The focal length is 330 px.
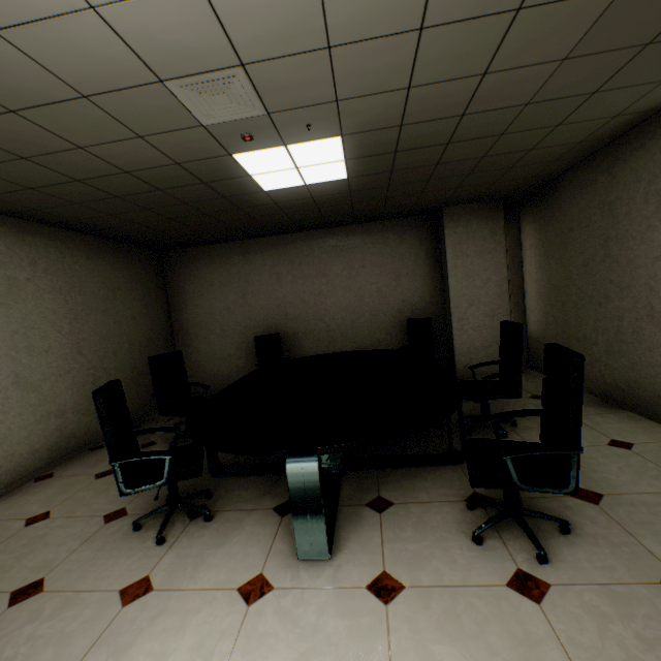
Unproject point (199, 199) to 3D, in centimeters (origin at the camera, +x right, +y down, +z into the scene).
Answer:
(-157, -157, 398)

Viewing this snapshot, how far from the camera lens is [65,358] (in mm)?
4328

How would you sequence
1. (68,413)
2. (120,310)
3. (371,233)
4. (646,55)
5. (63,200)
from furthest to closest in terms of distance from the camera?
(371,233) > (120,310) > (68,413) > (63,200) > (646,55)

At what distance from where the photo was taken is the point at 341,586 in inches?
73.8

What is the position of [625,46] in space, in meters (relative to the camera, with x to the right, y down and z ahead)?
(1.88, -1.81, 2.11)

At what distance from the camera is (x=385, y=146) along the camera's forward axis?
10.2ft

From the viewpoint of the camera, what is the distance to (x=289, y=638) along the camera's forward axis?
161cm

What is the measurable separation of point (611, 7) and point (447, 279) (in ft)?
13.4

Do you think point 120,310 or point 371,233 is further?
point 371,233

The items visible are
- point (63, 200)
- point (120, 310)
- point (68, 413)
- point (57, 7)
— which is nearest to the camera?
point (57, 7)

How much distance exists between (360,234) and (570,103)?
3752mm

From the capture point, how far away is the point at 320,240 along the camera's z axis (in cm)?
629

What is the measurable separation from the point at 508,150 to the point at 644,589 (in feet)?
12.3

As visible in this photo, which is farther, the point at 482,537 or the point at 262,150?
the point at 262,150

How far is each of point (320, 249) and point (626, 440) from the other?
5070 millimetres

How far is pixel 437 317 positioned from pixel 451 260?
1.09 metres

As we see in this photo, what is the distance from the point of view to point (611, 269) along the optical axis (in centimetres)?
382

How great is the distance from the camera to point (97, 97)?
6.64 feet

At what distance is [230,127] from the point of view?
2514mm

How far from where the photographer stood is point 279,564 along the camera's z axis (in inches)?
82.0

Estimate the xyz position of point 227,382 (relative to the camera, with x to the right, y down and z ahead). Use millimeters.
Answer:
(-2100, 1066, 6754)

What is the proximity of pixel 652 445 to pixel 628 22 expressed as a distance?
3.24m

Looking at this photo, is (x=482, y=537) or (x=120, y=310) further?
(x=120, y=310)
